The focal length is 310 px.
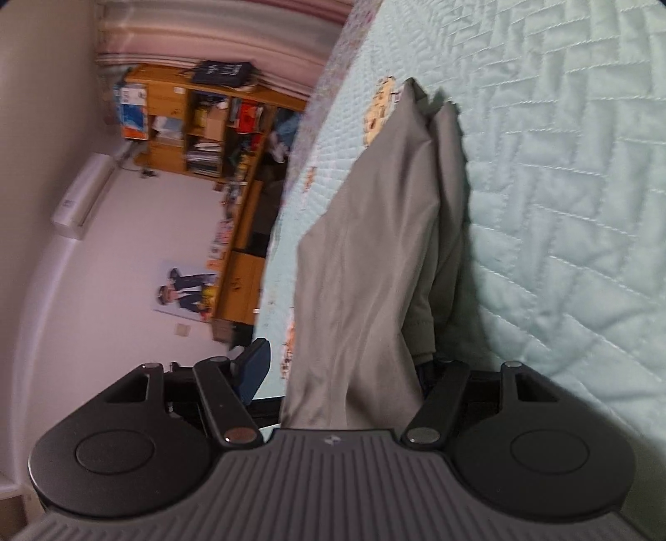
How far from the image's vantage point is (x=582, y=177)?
0.069 meters

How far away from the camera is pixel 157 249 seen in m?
2.197

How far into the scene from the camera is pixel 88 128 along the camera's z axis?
2.036 meters

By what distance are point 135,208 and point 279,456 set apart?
113.49 inches

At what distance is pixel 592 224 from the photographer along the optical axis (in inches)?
2.54

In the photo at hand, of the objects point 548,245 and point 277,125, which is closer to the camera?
point 548,245

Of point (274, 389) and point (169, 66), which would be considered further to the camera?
point (169, 66)

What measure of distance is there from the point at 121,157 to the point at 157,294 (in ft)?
4.968

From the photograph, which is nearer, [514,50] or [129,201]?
[514,50]

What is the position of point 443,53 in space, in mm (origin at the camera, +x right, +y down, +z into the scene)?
(76, -153, 169)

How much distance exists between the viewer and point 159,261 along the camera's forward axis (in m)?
2.161

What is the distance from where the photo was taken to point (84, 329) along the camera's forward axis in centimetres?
174.4

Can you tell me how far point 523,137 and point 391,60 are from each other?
0.258 metres

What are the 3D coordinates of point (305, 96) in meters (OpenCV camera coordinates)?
(-0.217, -1.306, 2.058)

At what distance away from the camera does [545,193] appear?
0.084 m

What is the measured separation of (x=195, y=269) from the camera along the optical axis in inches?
88.01

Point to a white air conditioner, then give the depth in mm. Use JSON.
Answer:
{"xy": [83, 196], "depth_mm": 1924}

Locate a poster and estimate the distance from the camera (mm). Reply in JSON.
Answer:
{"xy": [187, 291], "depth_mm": 2129}

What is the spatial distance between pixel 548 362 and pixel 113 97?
11.217ft
